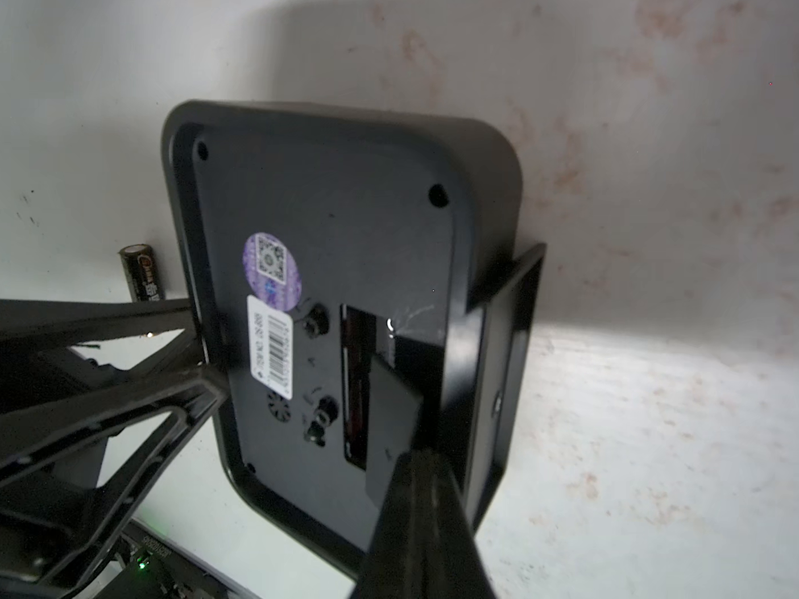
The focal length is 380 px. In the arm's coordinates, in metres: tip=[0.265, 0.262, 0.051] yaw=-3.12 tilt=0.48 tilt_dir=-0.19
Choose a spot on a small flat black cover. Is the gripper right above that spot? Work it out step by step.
Small flat black cover: pixel (394, 418)
Spot straight below the gripper: (478, 366)
Error right in the image ≈ -0.008 m
Error up in the image ≈ 0.011 m (as if seen from straight overhead; perspective puts the point's pixel below the landing spot)
Image right, in the arm's axes = (cos(yaw), sin(yaw)) = (cos(-3.12), sin(-3.12)) = (-1.000, -0.022)
Image up, in the arm's axes = (-sin(yaw), cos(yaw)) = (0.022, -1.000)
Move = error right × image right + error up × image up = -0.008 × (-1.000, -0.022) + 0.011 × (0.022, -1.000) = (0.008, -0.011) m
Goal = tip + move = (0.265, 0.262) + (0.008, -0.011) = (0.273, 0.251) m
Distance to move = √(0.008² + (-0.011)²) = 0.014 m
Lined up (within 0.02 m)? 0.014 < 0.02, so yes
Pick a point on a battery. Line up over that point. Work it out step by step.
Battery: pixel (139, 270)
Spot straight below the gripper: (478, 366)
Error right in the image ≈ -0.184 m
Error up in the image ≈ 0.001 m
Image right, in the arm's axes = (cos(yaw), sin(yaw)) = (cos(-3.12), sin(-3.12)) = (-1.000, -0.022)
Image up, in the arm's axes = (-sin(yaw), cos(yaw)) = (0.022, -1.000)
Move = error right × image right + error up × image up = -0.184 × (-1.000, -0.022) + 0.001 × (0.022, -1.000) = (0.184, 0.003) m
Goal = tip + move = (0.265, 0.262) + (0.184, 0.003) = (0.449, 0.265) m
Distance to move = √(0.184² + 0.003²) = 0.184 m
Lined up before the move (within 0.02 m)? 0.184 ≥ 0.02, so no
